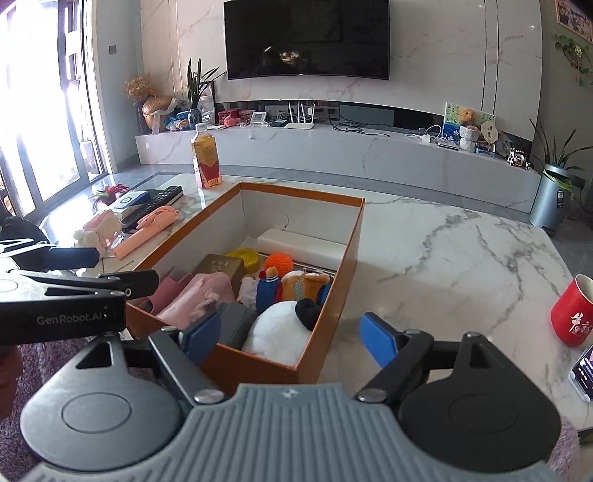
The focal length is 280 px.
- Tell me: the spot at pixel (484,171) or the spot at pixel (464,302), which is nearer the camera?
= spot at pixel (464,302)
- Work out how far the spot at pixel (374,152) is from the spot at pixel (396,35). Use feet.
= 2.8
- At what distance from the camera does the spot at pixel (222,274) appear, in feet?
= 1.1
- Work out which of the spot at pixel (396,35) and the spot at pixel (117,358) is closer to the camera.
= spot at pixel (117,358)
- Looking at this photo, what's the depth of the spot at pixel (228,61), in feet?
= 5.6
- Give me the range from the camera to the spot at pixel (374,152). Use feet.
= 5.5
- What distance separates the spot at pixel (228,61) from the spot at pixel (484,171), in feet?
= 6.5
